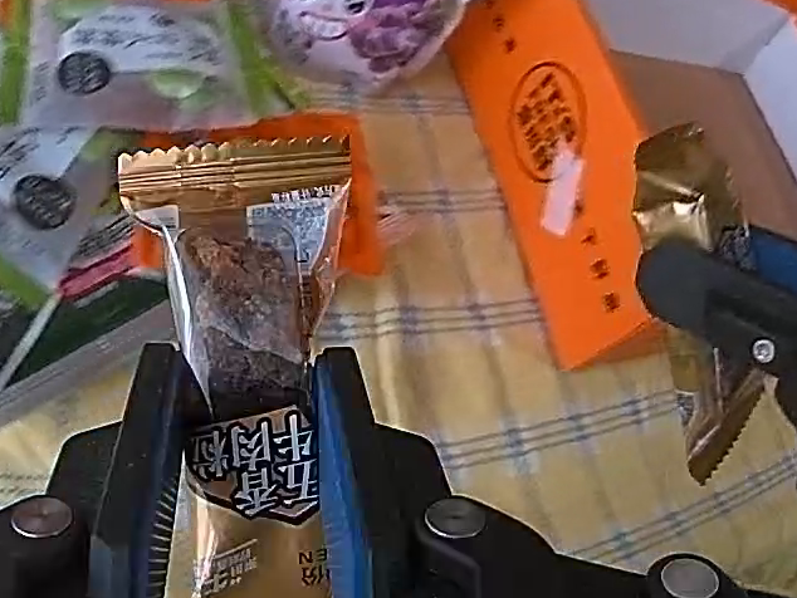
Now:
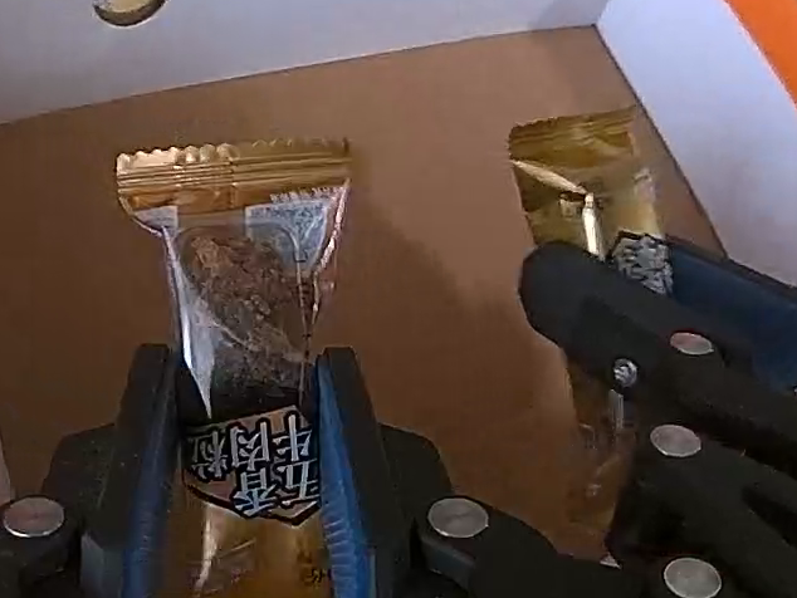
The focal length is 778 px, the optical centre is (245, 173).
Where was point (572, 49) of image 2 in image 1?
[730, 82]
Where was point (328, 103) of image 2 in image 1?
[628, 71]
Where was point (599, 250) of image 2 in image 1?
moved
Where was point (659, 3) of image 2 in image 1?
[780, 63]
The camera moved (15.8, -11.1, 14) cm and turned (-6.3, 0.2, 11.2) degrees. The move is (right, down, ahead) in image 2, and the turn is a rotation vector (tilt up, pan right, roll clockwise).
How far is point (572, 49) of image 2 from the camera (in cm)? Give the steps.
Same point in image 1: (730, 82)
Lens distortion: too large to triangulate
Estimated depth ≈ 25.5 cm
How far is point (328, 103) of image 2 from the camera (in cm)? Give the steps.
Same point in image 1: (628, 71)
Lens distortion: too large to triangulate
Estimated depth ≈ 22.3 cm
